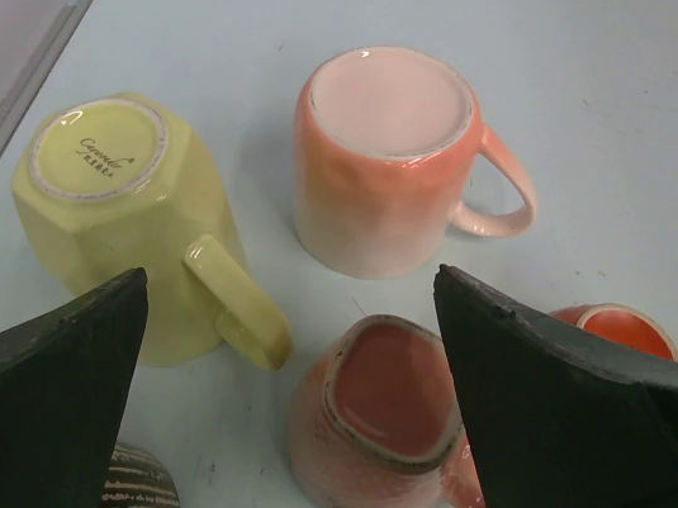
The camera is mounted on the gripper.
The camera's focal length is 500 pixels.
1. Is the width of the pink mug seen at [382, 169] above 6 centimeters?
yes
2. What's nearer the camera in this picture, the pink mug seen at [382, 169] or the yellow mug seen at [109, 207]?
the yellow mug
